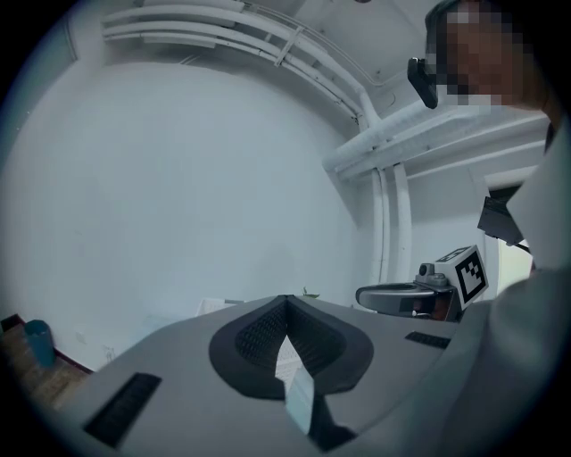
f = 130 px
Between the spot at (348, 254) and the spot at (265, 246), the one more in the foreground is the spot at (265, 246).
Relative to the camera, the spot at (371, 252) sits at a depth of 44.3 in.
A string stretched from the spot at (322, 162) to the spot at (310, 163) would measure 6.0 in.
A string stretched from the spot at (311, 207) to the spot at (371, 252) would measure 28.3 in.
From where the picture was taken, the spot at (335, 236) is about 43.3 in away.
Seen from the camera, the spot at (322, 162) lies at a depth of 44.5 in.
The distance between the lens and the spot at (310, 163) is 41.8 in.
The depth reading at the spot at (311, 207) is 39.8 in.
